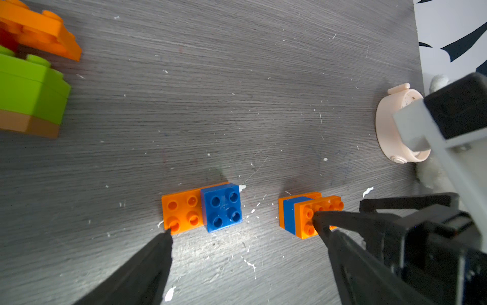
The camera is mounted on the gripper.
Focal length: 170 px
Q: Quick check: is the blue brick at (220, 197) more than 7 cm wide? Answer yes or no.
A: no
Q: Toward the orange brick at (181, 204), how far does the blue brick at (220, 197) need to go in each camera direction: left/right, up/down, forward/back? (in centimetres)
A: left 3.5 cm, down 0.7 cm, forward 0.5 cm
